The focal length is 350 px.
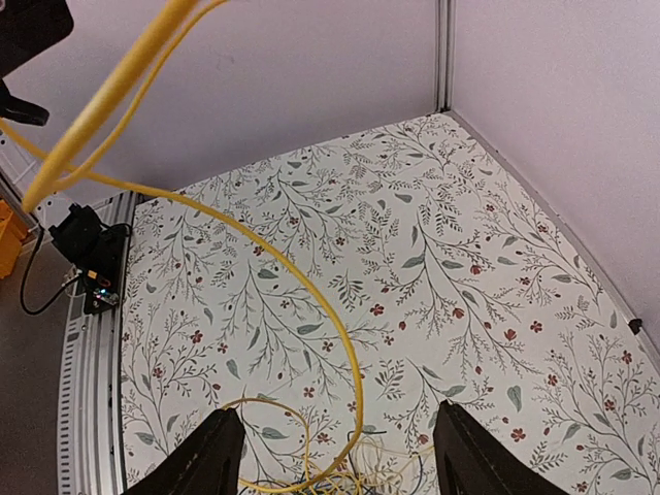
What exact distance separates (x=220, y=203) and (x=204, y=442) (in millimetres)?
587

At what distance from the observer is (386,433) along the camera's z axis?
1.131 feet

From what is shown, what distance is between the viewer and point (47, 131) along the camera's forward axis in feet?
1.766

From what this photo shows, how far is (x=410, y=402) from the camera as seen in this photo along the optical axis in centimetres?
36.3

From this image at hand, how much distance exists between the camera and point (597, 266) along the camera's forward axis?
1.410 ft

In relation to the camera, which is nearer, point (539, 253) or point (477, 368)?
point (477, 368)

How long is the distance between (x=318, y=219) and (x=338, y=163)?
0.143 metres

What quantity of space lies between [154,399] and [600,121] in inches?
27.91

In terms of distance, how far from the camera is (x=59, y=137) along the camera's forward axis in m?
0.560

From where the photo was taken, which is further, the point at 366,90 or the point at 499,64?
the point at 366,90

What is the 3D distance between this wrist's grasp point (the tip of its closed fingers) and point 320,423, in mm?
308

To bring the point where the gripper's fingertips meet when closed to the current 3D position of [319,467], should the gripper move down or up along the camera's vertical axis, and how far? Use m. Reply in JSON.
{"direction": "down", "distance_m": 0.188}

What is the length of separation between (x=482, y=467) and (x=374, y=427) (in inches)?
12.85

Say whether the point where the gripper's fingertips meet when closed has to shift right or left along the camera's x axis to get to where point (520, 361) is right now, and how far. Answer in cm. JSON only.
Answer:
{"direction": "right", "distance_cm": 22.7}

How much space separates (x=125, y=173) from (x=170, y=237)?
0.242 meters

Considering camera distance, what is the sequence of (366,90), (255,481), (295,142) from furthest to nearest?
(295,142)
(366,90)
(255,481)

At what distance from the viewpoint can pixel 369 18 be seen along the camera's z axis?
0.581m

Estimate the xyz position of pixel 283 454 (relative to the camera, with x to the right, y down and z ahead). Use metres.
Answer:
(-0.054, 0.232, 0.343)

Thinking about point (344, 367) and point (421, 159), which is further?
point (421, 159)

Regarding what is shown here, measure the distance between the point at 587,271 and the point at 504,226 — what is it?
15.0cm

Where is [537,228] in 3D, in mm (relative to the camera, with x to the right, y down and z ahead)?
(323, -27, 487)

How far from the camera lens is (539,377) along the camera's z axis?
1.148 feet

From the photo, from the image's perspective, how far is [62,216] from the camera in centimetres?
42.4

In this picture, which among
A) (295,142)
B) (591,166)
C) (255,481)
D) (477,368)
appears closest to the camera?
(255,481)

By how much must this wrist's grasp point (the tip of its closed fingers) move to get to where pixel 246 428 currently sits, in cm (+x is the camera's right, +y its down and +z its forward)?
(-10.0, 16.1, 27.2)

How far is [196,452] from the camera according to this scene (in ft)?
0.225

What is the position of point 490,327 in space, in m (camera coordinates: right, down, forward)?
(0.200, 0.103, 0.404)
